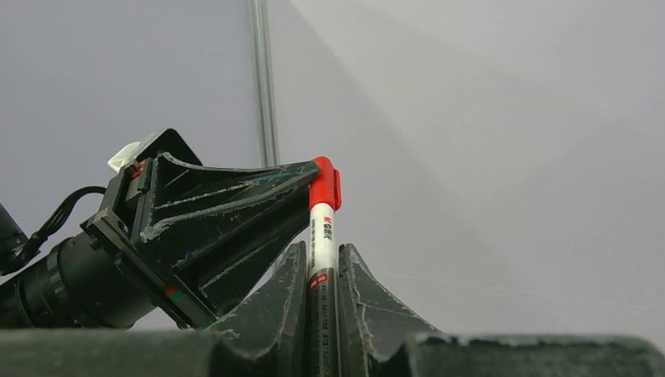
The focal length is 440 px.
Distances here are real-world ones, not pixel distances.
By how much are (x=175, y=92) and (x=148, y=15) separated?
15.9 centimetres

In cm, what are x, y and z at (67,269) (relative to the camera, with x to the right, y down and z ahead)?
(-13.2, 4.0, 21.6)

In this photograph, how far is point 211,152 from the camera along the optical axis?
35.61 inches

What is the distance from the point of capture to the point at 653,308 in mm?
622

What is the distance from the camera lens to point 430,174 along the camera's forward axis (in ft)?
2.596

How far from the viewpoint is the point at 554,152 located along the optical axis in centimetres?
67.2

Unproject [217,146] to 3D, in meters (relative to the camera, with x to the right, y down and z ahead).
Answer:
(-0.238, -0.087, 0.911)

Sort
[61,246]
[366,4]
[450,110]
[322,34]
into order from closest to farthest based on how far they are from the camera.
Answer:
[61,246]
[450,110]
[366,4]
[322,34]

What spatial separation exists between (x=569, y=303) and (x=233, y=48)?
774 mm

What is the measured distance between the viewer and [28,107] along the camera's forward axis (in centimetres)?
86.8

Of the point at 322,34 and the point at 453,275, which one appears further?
the point at 322,34

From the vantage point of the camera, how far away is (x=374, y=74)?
0.829 meters

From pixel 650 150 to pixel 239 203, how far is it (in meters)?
0.630

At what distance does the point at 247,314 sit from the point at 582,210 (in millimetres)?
695

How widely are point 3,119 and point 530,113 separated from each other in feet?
3.203

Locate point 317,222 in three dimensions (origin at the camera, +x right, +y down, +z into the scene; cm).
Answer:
(-0.6, 1.3, 16.1)

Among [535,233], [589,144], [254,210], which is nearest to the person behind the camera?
[254,210]

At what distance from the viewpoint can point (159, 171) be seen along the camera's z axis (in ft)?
0.774

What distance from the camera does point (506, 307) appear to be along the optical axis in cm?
74.4

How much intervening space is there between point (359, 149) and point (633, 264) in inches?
19.13

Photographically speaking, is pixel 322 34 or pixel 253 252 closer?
pixel 253 252

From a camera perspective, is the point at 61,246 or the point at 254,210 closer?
the point at 254,210

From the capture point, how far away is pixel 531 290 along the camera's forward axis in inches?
28.22
